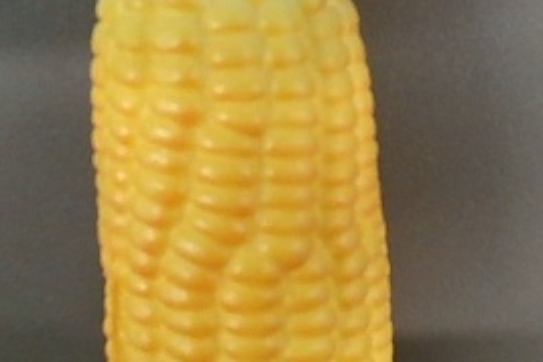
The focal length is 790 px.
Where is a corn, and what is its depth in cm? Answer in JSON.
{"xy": [236, 155], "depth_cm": 10.7}
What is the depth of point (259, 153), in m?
0.108
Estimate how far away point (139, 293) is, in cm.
11.5
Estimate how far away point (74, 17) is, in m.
0.134
